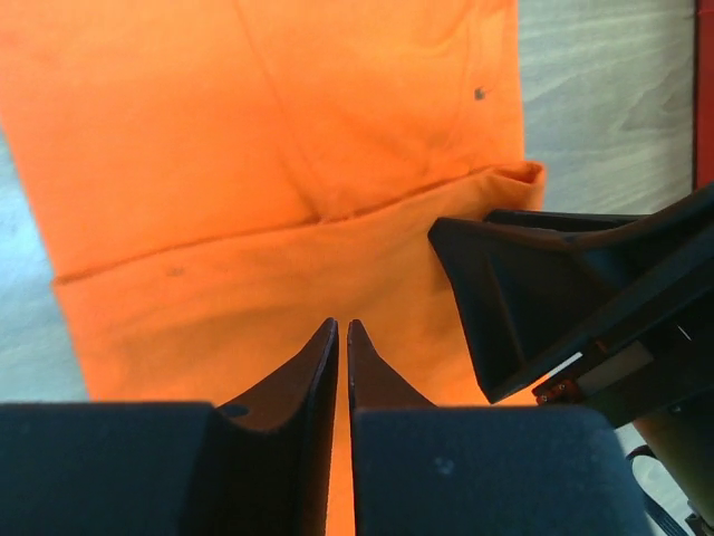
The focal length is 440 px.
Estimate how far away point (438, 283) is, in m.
0.214
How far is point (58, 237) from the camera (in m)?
0.154
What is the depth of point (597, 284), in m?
0.121
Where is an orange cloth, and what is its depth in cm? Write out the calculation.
Pixel: (241, 166)
Edge pixels: (30, 202), (540, 202)
Size in pixels = 540 − 30 = 510 px
Actual size ≈ 21.0 cm
Distance = focal length × actual size / size in pixels = 440 × 21.0 / 510 = 18.1 cm
